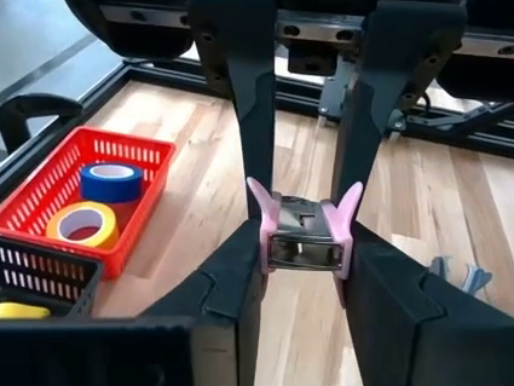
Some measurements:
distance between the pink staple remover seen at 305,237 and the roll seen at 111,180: 0.33 m
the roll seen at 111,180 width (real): 0.06 m
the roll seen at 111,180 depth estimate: 0.38 m
